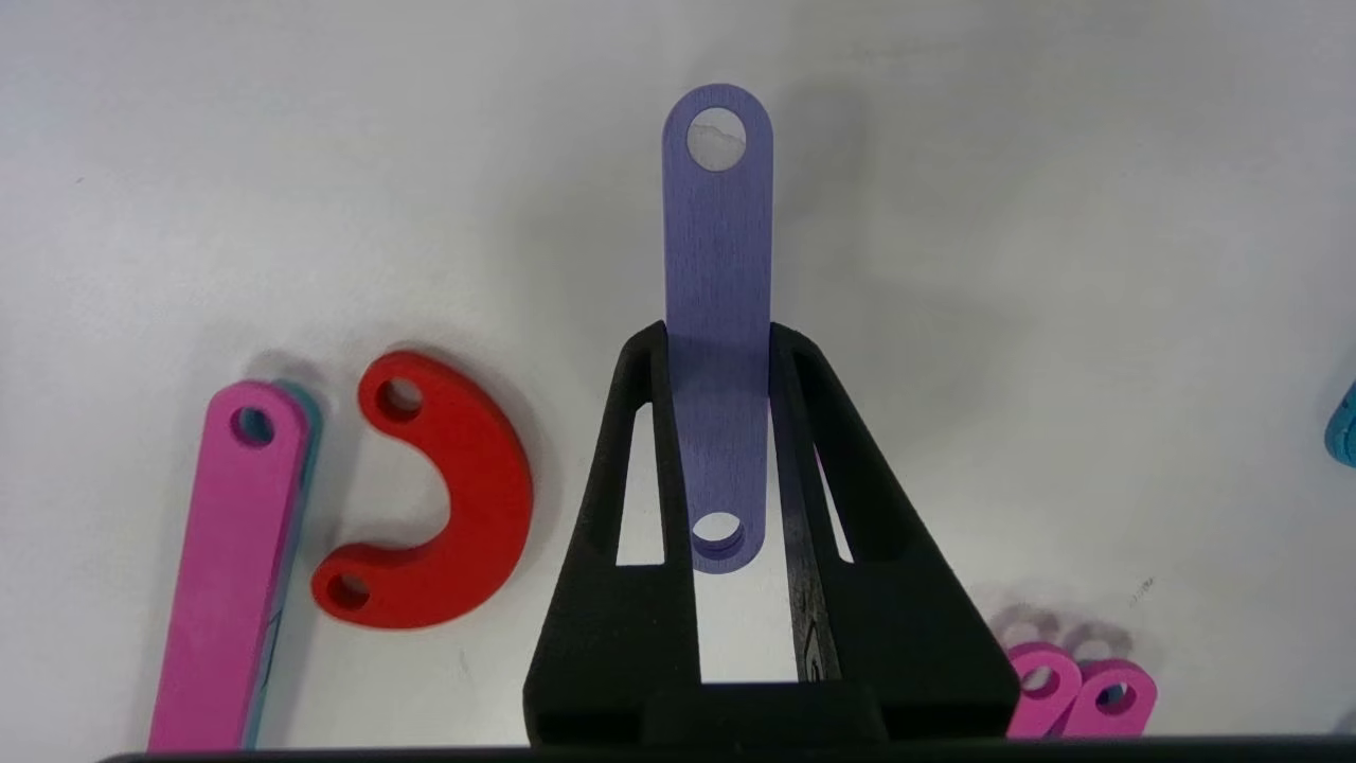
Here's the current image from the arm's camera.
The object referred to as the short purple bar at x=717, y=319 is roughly 9.1 cm long.
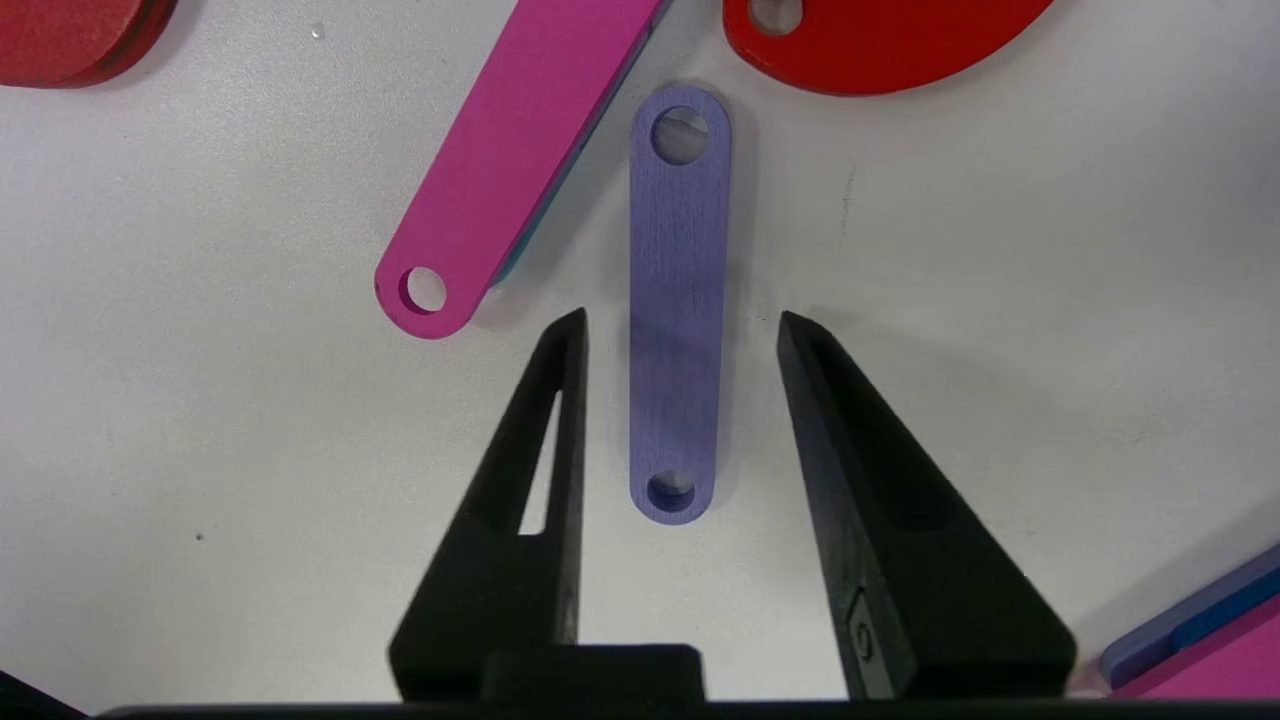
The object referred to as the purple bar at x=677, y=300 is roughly 8.9 cm long.
